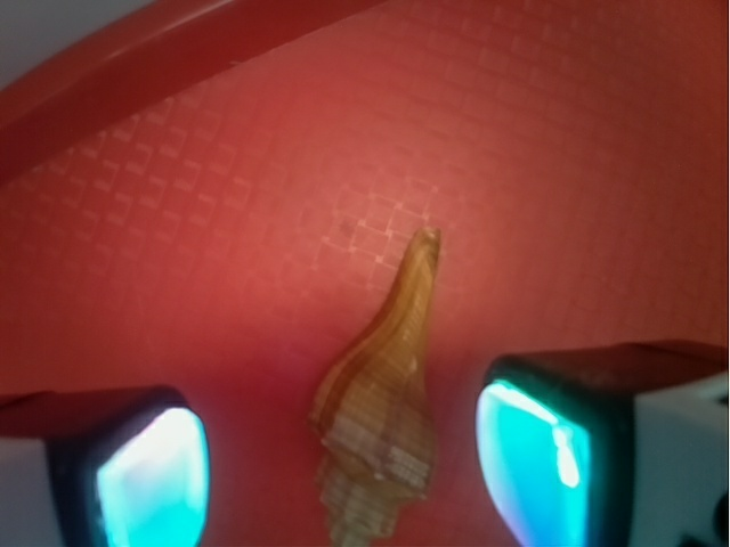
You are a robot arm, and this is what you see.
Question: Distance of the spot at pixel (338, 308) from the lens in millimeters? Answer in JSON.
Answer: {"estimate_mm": 109}

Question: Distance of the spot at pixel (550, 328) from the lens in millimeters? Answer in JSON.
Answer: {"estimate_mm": 110}

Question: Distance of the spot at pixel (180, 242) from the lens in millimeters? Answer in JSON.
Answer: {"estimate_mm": 109}

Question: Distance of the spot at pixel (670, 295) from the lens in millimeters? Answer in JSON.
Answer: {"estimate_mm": 110}

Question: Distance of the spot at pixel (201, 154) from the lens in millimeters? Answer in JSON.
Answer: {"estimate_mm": 109}

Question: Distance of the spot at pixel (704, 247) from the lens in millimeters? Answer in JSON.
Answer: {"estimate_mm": 111}

